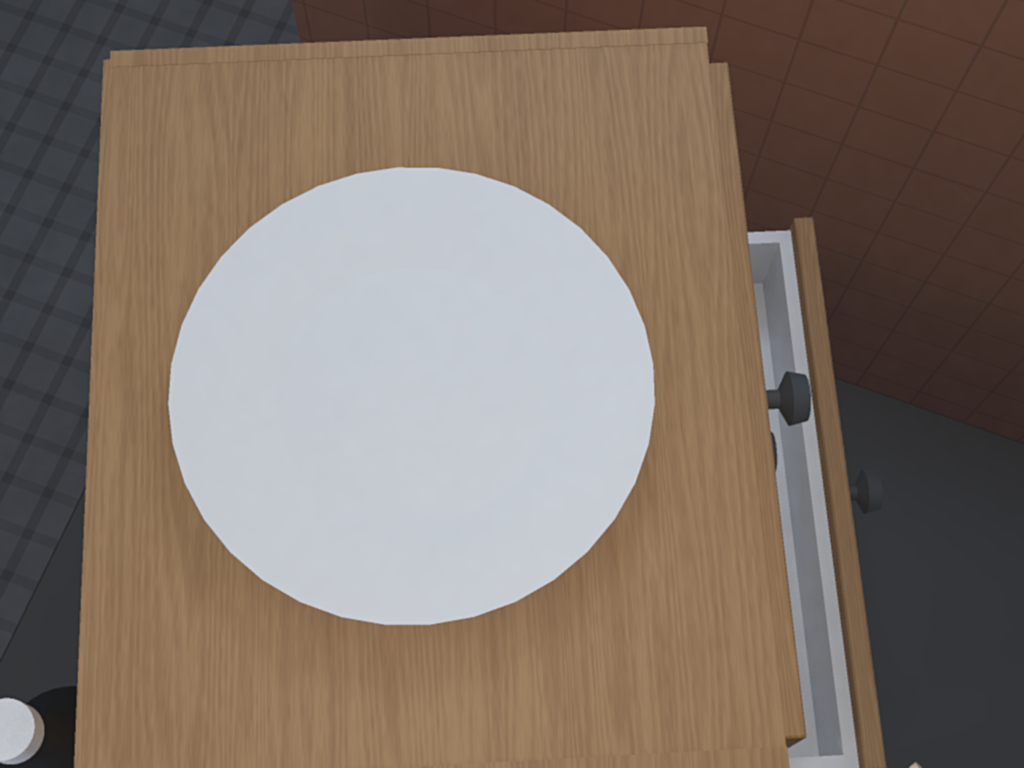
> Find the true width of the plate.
22.1cm
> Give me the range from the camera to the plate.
70.4cm
